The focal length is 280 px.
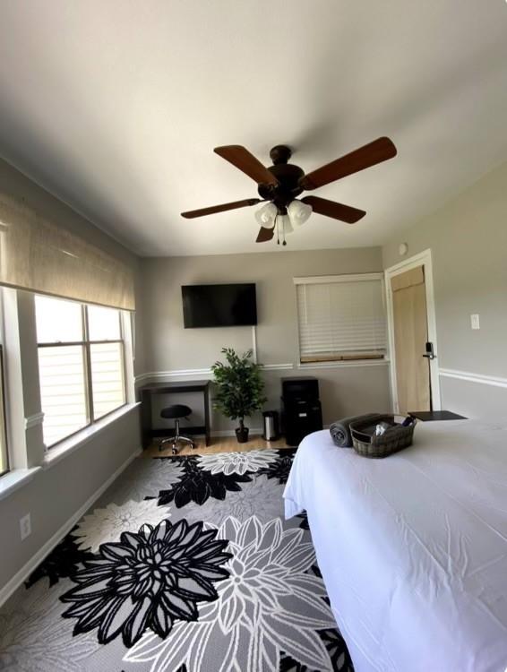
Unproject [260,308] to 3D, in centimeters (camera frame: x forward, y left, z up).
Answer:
(385, -9, 38)

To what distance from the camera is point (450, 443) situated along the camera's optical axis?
1.53m

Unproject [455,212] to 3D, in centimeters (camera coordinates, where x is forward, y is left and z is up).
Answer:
(247, -179, 109)

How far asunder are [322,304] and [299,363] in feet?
2.89

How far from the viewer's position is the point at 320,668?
3.71ft

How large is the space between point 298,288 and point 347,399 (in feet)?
5.48

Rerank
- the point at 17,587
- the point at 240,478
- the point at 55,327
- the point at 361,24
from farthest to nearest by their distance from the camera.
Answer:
the point at 240,478 → the point at 55,327 → the point at 17,587 → the point at 361,24

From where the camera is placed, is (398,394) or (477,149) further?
(398,394)

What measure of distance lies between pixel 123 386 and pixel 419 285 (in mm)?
3554

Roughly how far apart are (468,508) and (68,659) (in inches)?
69.0

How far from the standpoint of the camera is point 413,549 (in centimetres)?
81

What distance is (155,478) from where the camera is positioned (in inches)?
106

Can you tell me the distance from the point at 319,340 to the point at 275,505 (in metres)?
2.26

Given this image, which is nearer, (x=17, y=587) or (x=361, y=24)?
(x=361, y=24)

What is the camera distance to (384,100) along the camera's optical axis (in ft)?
4.65

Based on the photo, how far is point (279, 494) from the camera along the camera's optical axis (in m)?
2.32

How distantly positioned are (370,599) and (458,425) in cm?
141

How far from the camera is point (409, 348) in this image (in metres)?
3.34

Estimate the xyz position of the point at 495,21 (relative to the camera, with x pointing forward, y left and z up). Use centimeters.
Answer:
(108, -94, 122)

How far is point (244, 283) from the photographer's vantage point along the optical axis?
12.4 ft

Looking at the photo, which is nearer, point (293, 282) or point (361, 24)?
point (361, 24)

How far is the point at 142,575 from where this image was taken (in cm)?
159

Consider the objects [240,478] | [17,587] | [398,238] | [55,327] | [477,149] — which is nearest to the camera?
[17,587]
